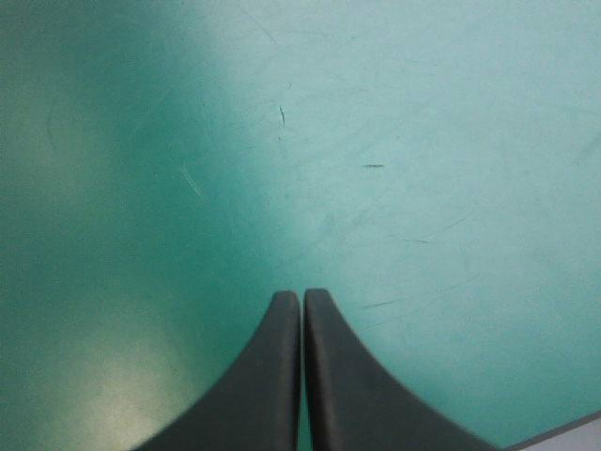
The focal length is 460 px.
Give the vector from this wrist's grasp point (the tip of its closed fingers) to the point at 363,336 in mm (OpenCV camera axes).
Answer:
(26, 24, 73)

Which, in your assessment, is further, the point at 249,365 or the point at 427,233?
the point at 427,233

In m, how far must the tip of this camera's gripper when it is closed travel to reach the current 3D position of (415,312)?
0.089

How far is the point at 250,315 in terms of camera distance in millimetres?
196

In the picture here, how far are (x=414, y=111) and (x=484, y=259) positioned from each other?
7.3cm

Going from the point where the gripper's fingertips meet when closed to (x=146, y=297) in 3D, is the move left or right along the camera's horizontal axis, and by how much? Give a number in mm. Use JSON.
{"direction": "left", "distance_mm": 66}

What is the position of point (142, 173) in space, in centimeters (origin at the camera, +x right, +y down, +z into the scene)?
(-7.1, -1.3, 21.3)

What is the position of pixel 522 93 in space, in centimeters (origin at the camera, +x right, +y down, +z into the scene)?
(10.4, -5.0, 21.6)

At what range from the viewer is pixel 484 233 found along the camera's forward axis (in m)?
0.201

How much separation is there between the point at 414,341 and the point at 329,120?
0.104 m

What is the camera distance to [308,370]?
101 mm

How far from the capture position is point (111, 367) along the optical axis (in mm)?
194

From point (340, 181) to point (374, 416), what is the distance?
5.86 inches

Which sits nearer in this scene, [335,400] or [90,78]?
[335,400]

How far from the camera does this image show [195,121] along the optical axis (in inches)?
8.58

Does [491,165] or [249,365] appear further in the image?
[491,165]

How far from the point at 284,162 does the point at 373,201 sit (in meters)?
0.044

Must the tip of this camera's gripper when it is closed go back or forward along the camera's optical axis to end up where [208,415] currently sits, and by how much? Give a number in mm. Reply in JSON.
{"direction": "back", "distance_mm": 53}

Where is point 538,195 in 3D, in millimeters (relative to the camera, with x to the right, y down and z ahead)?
(105, -3, 204)

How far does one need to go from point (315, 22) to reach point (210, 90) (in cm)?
6.2

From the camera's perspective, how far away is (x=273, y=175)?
0.211 meters

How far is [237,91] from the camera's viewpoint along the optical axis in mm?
221

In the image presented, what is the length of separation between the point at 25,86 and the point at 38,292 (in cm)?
9.9

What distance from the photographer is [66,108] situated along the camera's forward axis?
0.221m

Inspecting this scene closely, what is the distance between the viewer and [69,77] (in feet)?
0.738
